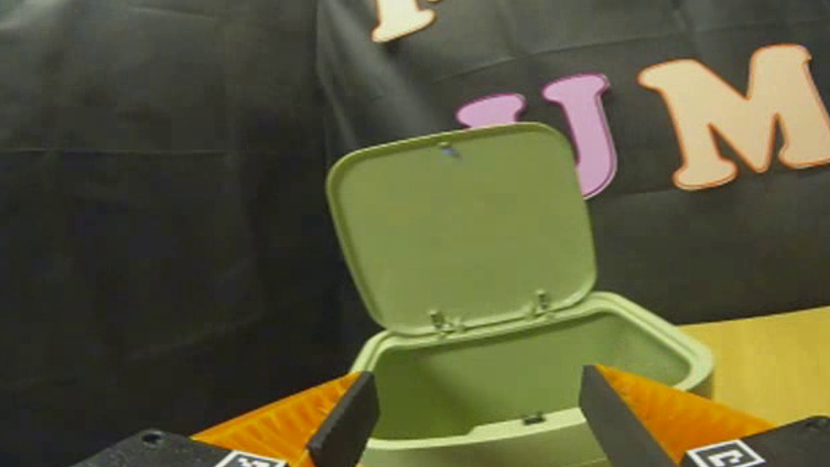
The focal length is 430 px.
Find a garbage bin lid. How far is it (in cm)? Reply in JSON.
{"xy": [458, 208], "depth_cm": 35.5}
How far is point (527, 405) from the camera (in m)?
0.391
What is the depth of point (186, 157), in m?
0.655
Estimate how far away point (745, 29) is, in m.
0.621
